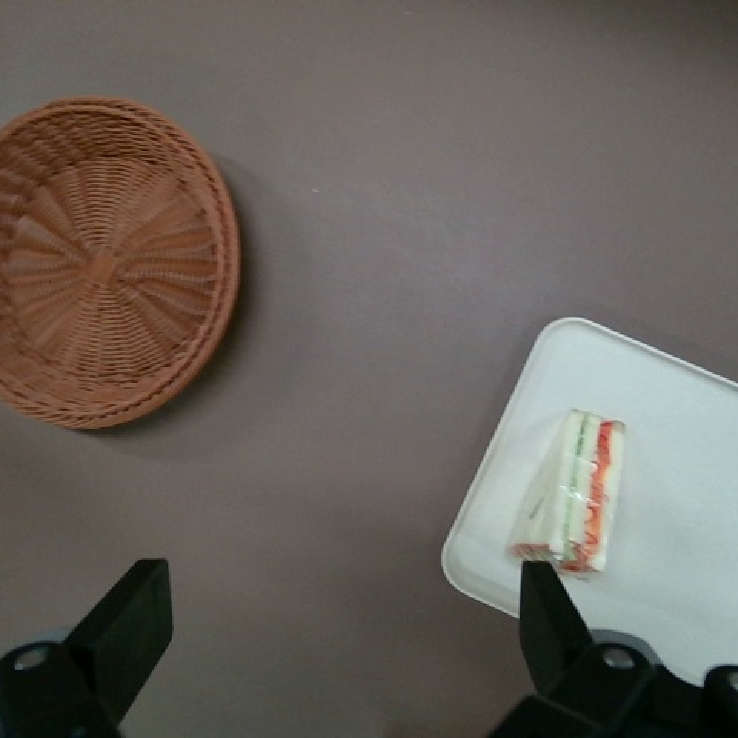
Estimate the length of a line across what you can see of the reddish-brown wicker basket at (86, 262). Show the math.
Actual size ≈ 28.9 cm
Opposite edges: (89, 100), (89, 429)
Apparent size = 429 − 100 = 329 px
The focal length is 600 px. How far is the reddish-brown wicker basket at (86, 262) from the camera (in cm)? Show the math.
Depth = focal length × actual size / apparent size = 600 × 28.9 / 329 = 52.7 cm
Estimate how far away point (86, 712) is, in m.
0.08
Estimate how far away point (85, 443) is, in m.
0.58
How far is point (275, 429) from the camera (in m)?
0.56
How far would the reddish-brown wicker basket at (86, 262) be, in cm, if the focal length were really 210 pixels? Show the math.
Depth = focal length × actual size / apparent size = 210 × 28.9 / 329 = 18.4 cm
